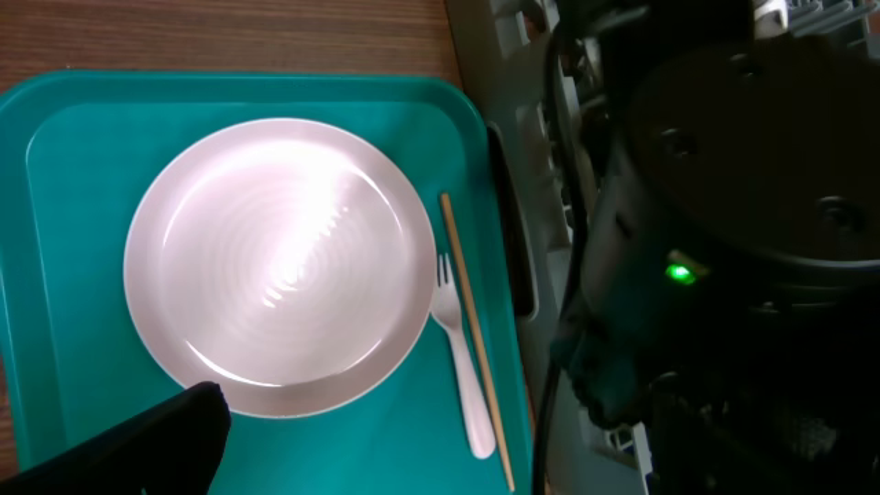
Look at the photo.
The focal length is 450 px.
**Does the white plate surpass 8 centimetres in width? Yes or no?**
Yes.

**What's the depth of the wooden stick at pixel x=444, y=197 in this frame? Use cm. Just the number.**
33.8

